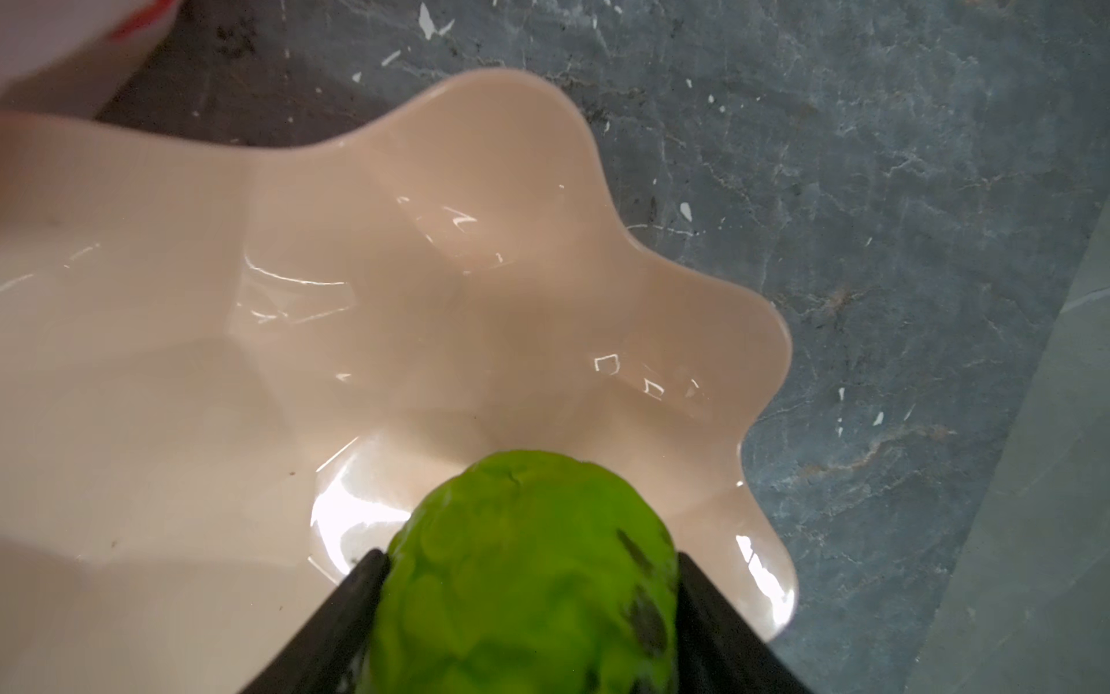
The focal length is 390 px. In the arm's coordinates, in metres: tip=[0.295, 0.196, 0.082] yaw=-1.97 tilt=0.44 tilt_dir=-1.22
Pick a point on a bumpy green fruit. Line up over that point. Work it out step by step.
Bumpy green fruit: pixel (528, 600)
Spot straight below the gripper: (468, 445)
Offset right in the picture ≈ -0.008 m (as if seen from straight overhead; perspective puts the point's pixel right of the landing spot)
Offset up in the picture ≈ 0.016 m (as if seen from straight overhead; perspective puts the point's pixel below the landing spot)
Picture right, in the arm's axes = (cos(yaw), sin(yaw)) = (cos(-1.97), sin(-1.97)) = (-0.389, -0.921)
Picture up, in the arm's axes = (-sin(yaw), cos(yaw)) = (0.921, -0.389)
Move = offset right × picture right + offset up × picture up = -0.008 × (-0.389, -0.921) + 0.016 × (0.921, -0.389) = (0.018, 0.001) m
Goal = tip + move = (0.295, 0.196) + (0.018, 0.001) = (0.313, 0.197) m
Length of the move = √(0.018² + 0.001²) = 0.018 m
Lined up already (within 0.02 m)? 0.018 < 0.02, so yes
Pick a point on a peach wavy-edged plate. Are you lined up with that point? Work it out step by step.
Peach wavy-edged plate: pixel (420, 270)
Spot straight below the gripper: (468, 445)
Offset right in the picture ≈ -0.019 m
Offset up in the picture ≈ 0.067 m
Picture right, in the arm's axes = (cos(yaw), sin(yaw)) = (cos(-1.97), sin(-1.97)) = (-0.389, -0.921)
Picture up, in the arm's axes = (-sin(yaw), cos(yaw)) = (0.921, -0.389)
Move = offset right × picture right + offset up × picture up = -0.019 × (-0.389, -0.921) + 0.067 × (0.921, -0.389) = (0.069, -0.009) m
Goal = tip + move = (0.295, 0.196) + (0.069, -0.009) = (0.364, 0.187) m
Length of the move = √(0.069² + (-0.009)²) = 0.070 m
Lined up (within 0.02 m)? 0.070 ≥ 0.02, so no
